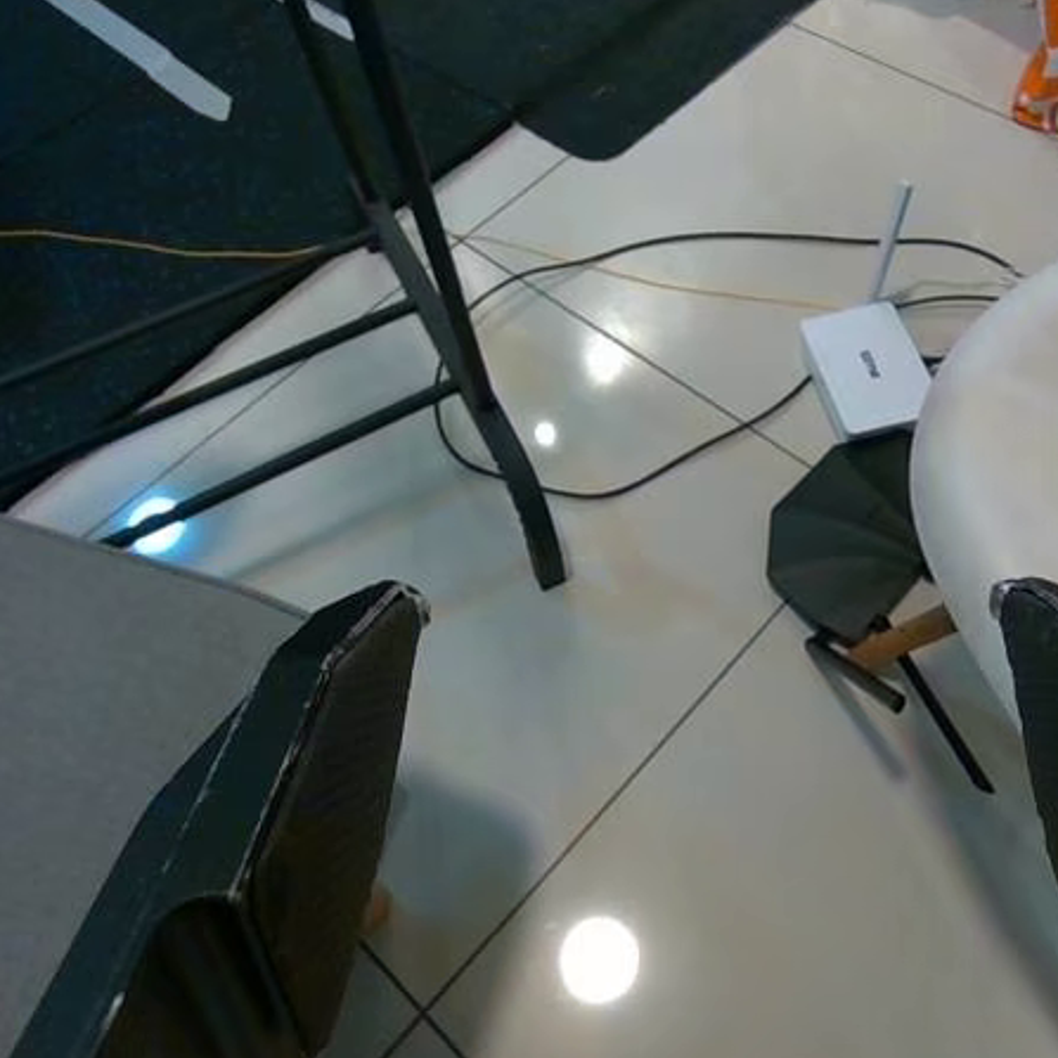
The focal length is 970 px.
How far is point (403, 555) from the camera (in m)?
0.91
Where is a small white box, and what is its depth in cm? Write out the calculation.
Pixel: (867, 365)
Endpoints: (818, 385), (917, 352)
Size in the image = sqrt((917 - 818)**2 + (385 - 352)**2) = 104 px
True size ~ 10.4 cm
Distance = focal length * true size / size in the image = 970 * 10.4 / 104 = 97.0 cm
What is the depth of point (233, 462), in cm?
96.8
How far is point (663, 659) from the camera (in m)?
0.85
